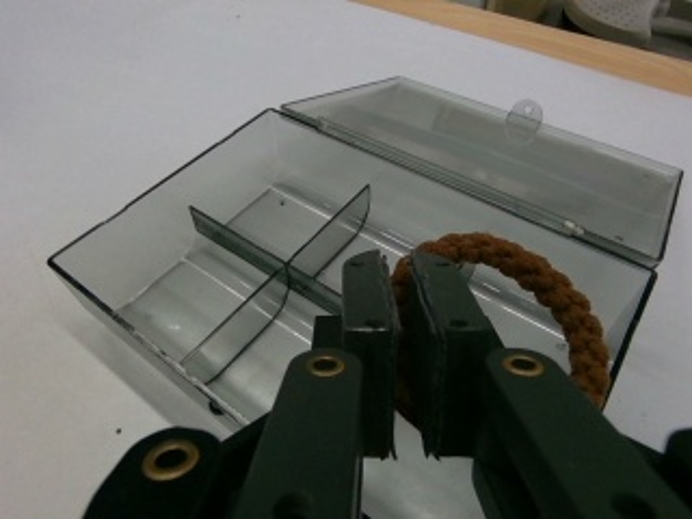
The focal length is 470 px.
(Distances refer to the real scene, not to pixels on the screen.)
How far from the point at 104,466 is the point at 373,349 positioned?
0.143 m

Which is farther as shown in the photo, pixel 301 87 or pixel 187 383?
pixel 301 87

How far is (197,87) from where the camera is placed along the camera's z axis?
333 mm

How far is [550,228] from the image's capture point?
0.177 metres

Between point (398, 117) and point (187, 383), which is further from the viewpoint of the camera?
point (398, 117)

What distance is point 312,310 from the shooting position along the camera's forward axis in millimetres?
202

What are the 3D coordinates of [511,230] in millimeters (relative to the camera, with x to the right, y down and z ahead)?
(66, -12, 187)

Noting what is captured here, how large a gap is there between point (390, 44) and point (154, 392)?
0.992ft

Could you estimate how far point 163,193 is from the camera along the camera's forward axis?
0.654ft

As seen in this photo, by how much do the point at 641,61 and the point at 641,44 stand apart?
1.393m

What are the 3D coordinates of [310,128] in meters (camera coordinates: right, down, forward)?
(-0.017, -0.062, 0.223)

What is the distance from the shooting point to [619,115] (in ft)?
0.952

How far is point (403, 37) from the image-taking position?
36.9cm

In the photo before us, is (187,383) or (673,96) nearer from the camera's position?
(187,383)

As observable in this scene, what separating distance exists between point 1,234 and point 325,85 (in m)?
0.213

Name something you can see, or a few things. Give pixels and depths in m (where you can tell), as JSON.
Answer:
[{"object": "box", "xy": [143, 243], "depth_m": 0.204}, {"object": "lid", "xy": [502, 152], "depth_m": 0.268}, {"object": "brown braided ring", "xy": [548, 288]}]

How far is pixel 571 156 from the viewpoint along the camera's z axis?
0.265m

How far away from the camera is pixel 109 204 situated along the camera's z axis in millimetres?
257
